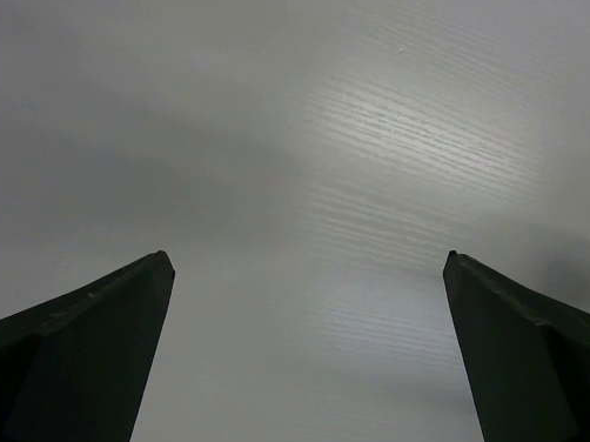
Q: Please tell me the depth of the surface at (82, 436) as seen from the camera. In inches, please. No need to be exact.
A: 4 in
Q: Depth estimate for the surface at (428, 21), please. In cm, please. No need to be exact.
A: 26 cm
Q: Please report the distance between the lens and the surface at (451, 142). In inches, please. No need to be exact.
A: 11 in
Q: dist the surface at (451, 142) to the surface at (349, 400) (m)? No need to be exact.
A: 0.19 m
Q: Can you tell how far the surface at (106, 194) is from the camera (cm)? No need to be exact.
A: 27 cm
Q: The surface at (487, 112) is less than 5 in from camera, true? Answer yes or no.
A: No
